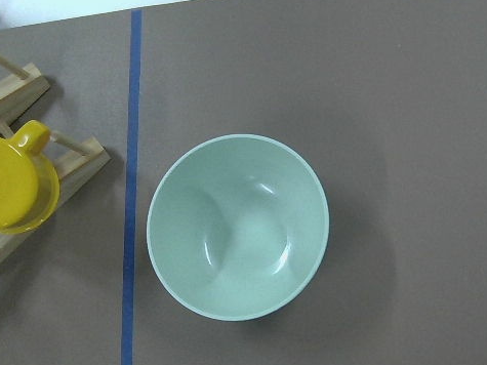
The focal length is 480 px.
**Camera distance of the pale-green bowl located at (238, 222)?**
39.1 centimetres

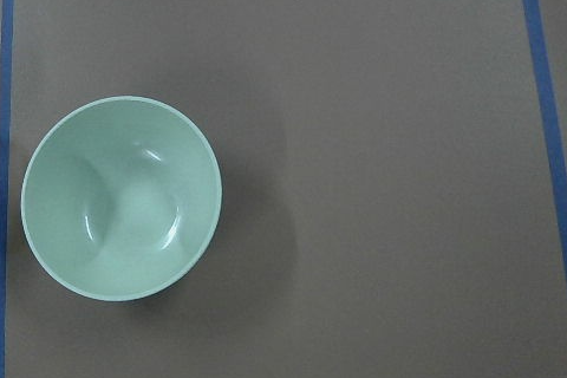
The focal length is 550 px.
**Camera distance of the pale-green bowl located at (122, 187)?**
40.8 centimetres

